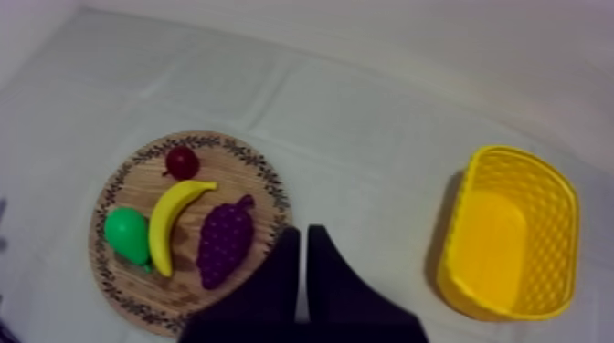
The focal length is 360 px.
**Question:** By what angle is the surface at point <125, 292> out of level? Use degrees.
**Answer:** 8

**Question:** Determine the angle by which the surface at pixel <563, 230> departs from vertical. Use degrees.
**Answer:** 13

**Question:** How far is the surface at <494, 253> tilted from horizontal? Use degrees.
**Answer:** 2

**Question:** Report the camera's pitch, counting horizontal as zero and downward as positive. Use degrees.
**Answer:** 62

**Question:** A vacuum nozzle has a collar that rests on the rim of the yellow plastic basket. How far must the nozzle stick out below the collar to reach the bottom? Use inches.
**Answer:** 4.2

